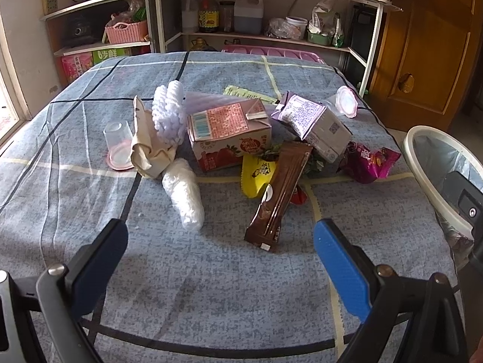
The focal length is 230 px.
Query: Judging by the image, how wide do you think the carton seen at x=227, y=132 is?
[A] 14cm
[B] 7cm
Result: B
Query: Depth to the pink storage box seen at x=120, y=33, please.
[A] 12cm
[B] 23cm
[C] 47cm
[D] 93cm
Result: D
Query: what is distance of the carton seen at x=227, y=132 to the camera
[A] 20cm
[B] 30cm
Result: A
